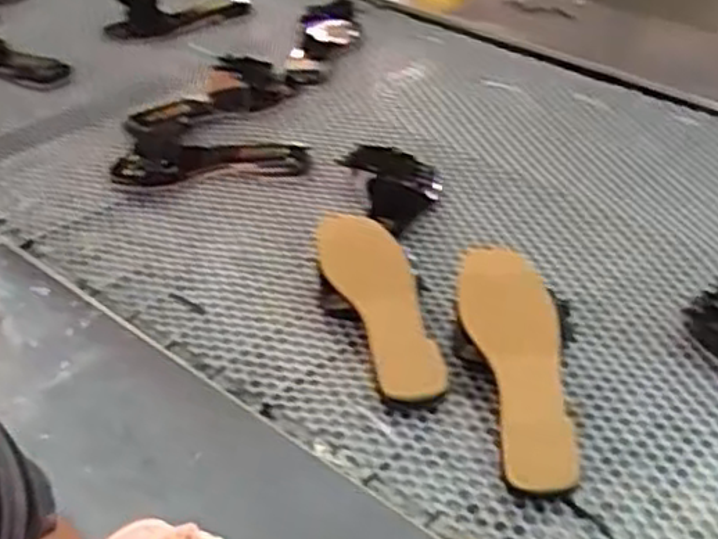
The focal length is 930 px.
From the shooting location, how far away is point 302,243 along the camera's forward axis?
1.026 m

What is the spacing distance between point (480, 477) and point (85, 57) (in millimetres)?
1104

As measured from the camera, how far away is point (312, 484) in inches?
28.11

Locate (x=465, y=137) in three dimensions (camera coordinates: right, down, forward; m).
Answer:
(0.149, -0.185, 1.295)

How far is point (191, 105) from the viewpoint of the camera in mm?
1316

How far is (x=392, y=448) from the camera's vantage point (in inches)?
31.60

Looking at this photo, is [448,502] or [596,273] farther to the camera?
[596,273]

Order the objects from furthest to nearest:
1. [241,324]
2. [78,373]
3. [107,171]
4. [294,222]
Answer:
[107,171] → [294,222] → [241,324] → [78,373]

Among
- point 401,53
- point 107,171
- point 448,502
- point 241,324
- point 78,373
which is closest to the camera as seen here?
point 448,502

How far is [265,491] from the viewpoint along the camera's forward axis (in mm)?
715

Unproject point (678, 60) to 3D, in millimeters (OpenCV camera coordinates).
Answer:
(499, -327, 1418)

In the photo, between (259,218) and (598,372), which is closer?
(598,372)

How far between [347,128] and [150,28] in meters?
0.451

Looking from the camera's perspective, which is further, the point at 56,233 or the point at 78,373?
the point at 56,233

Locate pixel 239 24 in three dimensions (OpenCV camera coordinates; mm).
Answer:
(-207, -426, 1617)

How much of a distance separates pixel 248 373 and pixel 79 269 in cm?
26.3

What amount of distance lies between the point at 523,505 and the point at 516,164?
58.8 centimetres

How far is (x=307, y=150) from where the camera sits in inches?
46.98

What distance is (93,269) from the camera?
1.031 m

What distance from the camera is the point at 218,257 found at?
1.044 metres

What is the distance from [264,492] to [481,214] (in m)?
0.504

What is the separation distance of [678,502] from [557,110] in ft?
2.433

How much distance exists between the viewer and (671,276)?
98.4cm
